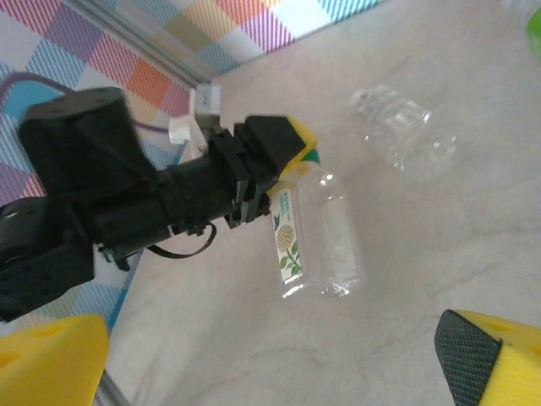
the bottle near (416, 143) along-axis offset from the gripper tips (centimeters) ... 29
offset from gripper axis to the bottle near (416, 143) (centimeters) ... right 16 / down 3
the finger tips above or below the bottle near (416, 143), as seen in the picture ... below
